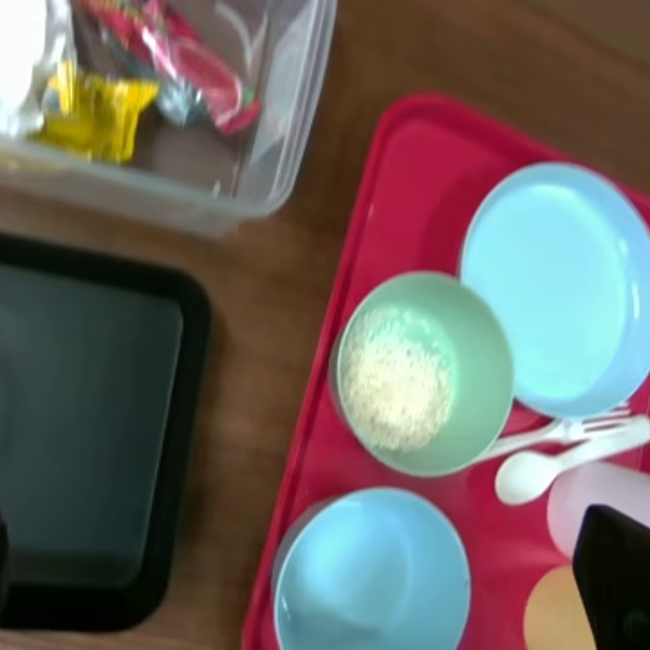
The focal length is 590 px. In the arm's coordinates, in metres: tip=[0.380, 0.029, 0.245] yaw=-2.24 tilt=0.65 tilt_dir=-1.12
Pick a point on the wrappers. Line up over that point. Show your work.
Wrappers: at (109, 100)
Spot straight below the gripper: (155, 434)
Gap right in the picture ≈ -0.034 m
Gap up in the picture ≈ 0.183 m
Picture right, in the arm's axes = (cos(yaw), sin(yaw)) = (cos(-2.24), sin(-2.24)) = (-0.620, -0.784)
Picture up, in the arm's axes = (-sin(yaw), cos(yaw)) = (0.784, -0.620)
Move = gap right * picture right + gap up * picture up = -0.034 * (-0.620, -0.784) + 0.183 * (0.784, -0.620) = (0.165, -0.087) m
Goal = tip + move = (0.380, 0.029) + (0.165, -0.087) = (0.545, -0.058) m
Length of the move = sqrt(0.165^2 + (-0.087)^2) = 0.187 m
Lined up to begin with (within 0.02 m)? 0.187 >= 0.02, so no
